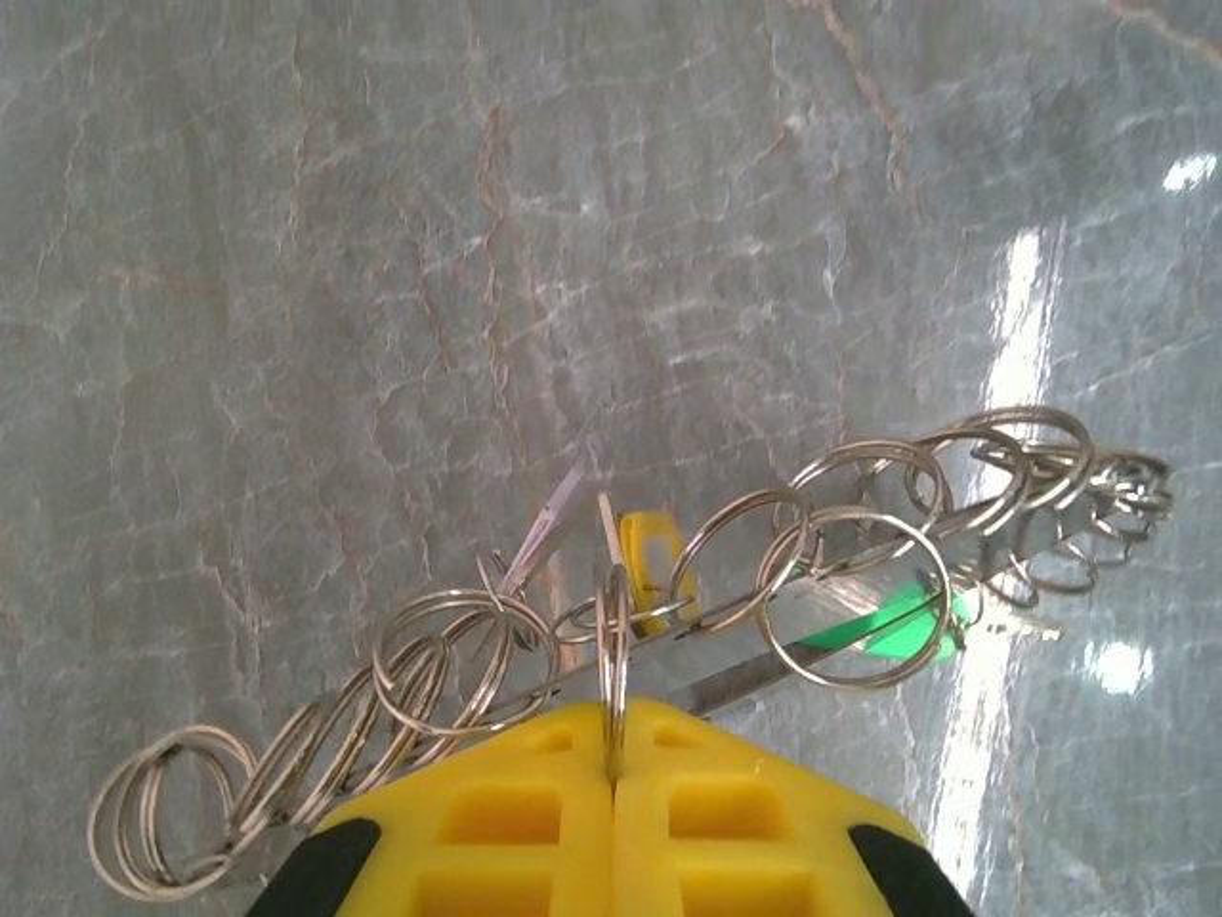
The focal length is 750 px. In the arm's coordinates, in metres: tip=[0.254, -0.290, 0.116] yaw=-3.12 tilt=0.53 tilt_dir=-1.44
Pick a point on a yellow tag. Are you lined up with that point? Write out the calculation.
Yellow tag: pixel (652, 539)
Going straight down, the gripper lands at: (642, 621)
Error right in the image ≈ 0.002 m
Error up in the image ≈ 0.022 m
Image right, in the arm's axes = (cos(yaw), sin(yaw)) = (cos(-3.12), sin(-3.12)) = (-1.000, -0.022)
Image up, in the arm's axes = (-sin(yaw), cos(yaw)) = (0.022, -1.000)
Move = error right × image right + error up × image up = 0.002 × (-1.000, -0.022) + 0.022 × (0.022, -1.000) = (-0.002, -0.022) m
Target = tip + move = (0.254, -0.290) + (-0.002, -0.022) = (0.252, -0.312) m
Distance to move = √((-0.002)² + (-0.022)²) = 0.022 m
Lined up (within 0.02 m)? 0.022 ≥ 0.02, so no
